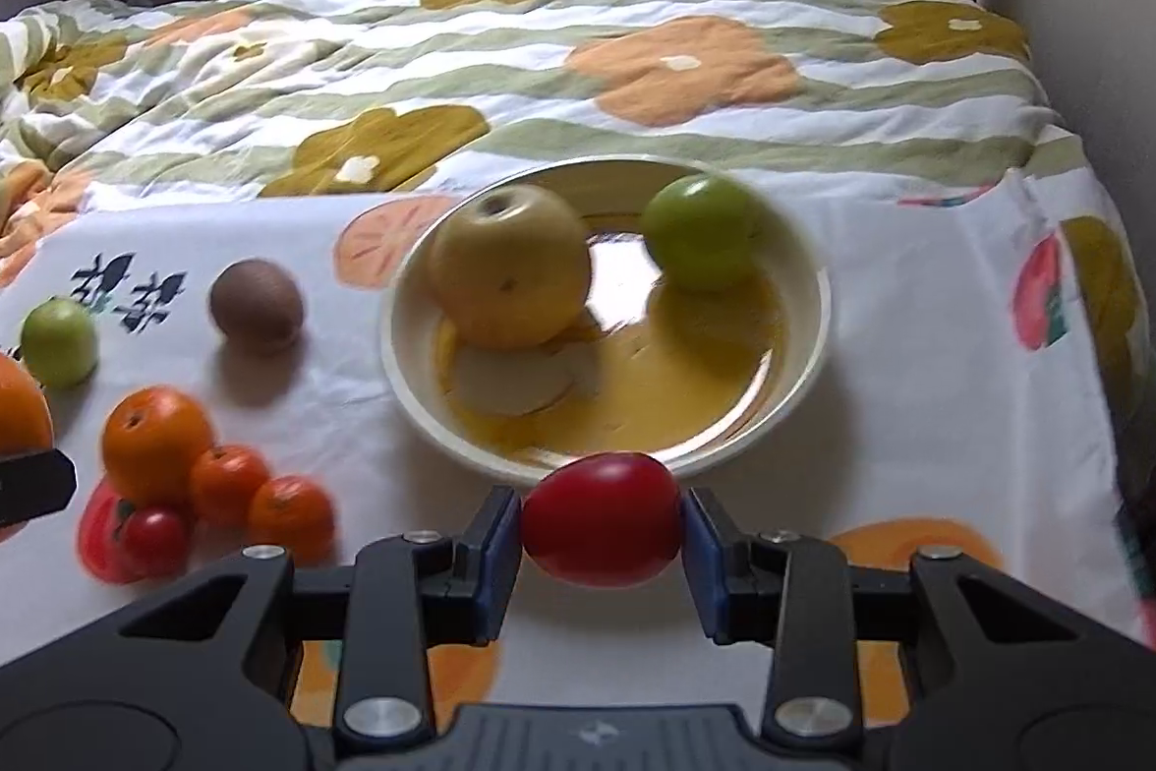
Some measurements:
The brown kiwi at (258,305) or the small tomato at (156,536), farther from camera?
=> The brown kiwi
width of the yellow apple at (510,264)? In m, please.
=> Roughly 0.072 m
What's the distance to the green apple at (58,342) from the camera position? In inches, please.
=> Roughly 13.2 in
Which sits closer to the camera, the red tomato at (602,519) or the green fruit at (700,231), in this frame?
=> The red tomato
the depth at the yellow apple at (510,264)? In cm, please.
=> Roughly 29.8 cm
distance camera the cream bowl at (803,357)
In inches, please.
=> Roughly 11.4 in
